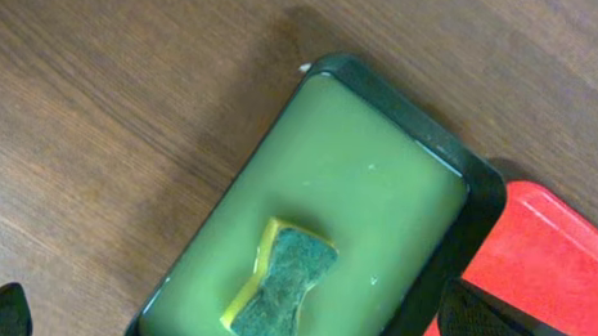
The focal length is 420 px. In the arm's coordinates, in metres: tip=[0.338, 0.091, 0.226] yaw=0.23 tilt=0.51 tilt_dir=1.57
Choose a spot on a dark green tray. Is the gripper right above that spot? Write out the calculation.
Dark green tray: at (378, 210)
Spot straight below the gripper: (197, 209)
Offset right in the image ≈ 0.150 m
Offset up in the image ≈ 0.000 m
Image right, in the arm's axes = (cos(yaw), sin(yaw)) = (cos(0.23), sin(0.23)) = (0.974, 0.228)
Image up, in the arm's axes = (-sin(yaw), cos(yaw)) = (-0.228, 0.974)
Move = offset right * image right + offset up * image up = 0.150 * (0.974, 0.228) + 0.000 * (-0.228, 0.974) = (0.146, 0.034) m
Target = tip + move = (0.338, 0.091) + (0.146, 0.034) = (0.484, 0.125) m
Distance to move = sqrt(0.146^2 + 0.034^2) = 0.150 m
Lined up (within 0.02 m)? 0.150 >= 0.02, so no
